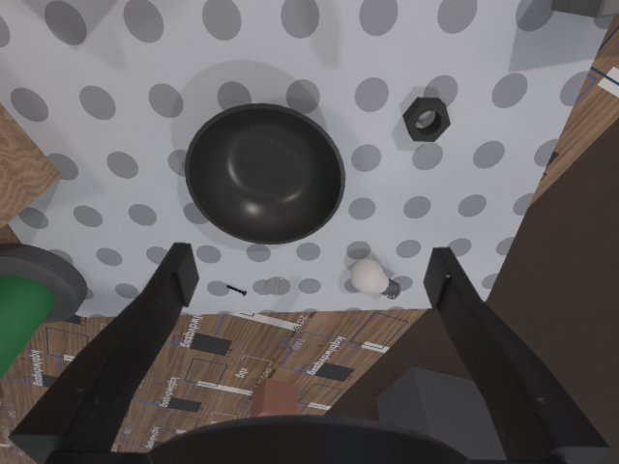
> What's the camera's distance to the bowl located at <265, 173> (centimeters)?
Depth: 25.7 centimeters.
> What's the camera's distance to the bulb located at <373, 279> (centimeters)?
Depth: 29.5 centimeters.
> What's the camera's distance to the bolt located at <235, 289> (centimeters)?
Depth: 33.6 centimeters.
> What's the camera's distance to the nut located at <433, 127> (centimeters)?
Depth: 23.3 centimeters.
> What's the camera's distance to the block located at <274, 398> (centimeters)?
Depth: 43.1 centimeters.
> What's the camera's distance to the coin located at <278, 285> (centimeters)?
Depth: 33.5 centimeters.
